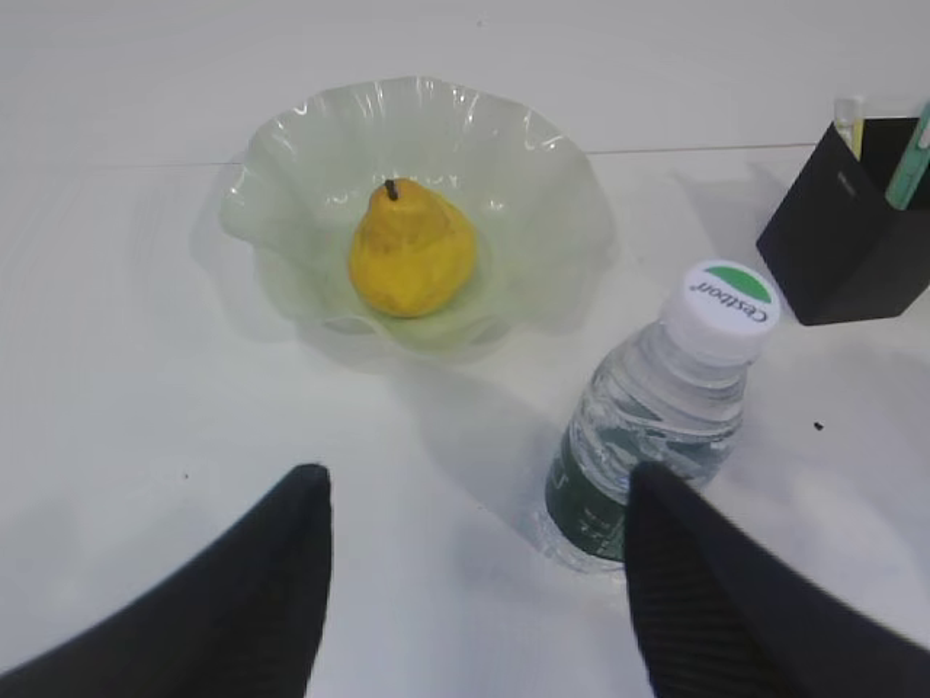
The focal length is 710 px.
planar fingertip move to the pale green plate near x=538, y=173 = 0.04 metres to the right, 0.00 metres up
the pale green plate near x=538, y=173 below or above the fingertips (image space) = Above
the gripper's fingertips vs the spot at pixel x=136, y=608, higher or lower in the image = Higher
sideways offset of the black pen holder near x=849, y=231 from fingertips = 0.21 metres to the right
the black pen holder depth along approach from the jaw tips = 0.30 metres
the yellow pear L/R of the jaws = Left
